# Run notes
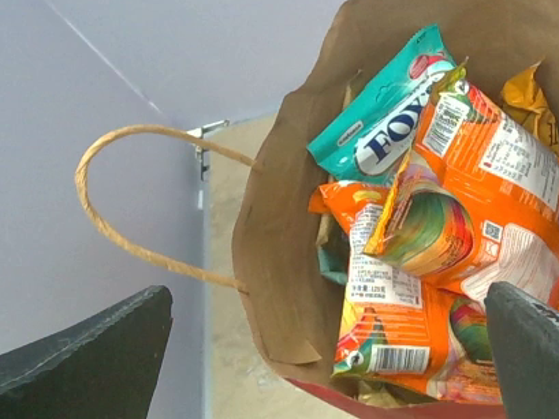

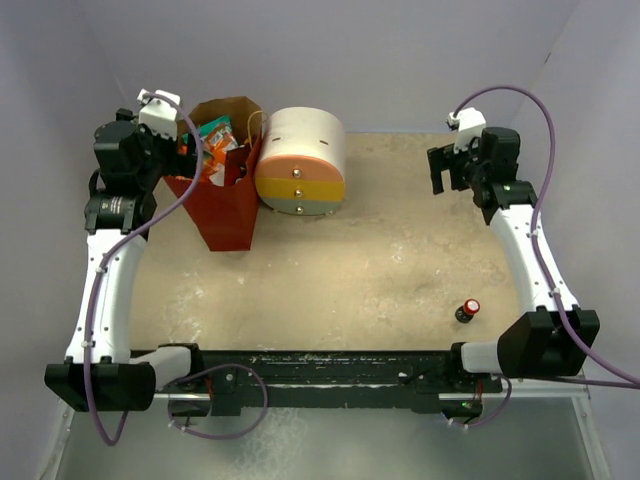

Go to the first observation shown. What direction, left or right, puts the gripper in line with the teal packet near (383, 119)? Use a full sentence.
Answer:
To center on the teal packet near (383, 119), the arm must translate right.
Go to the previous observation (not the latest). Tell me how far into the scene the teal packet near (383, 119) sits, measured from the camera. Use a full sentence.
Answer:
The teal packet near (383, 119) has a depth from the camera of 37.4 cm.
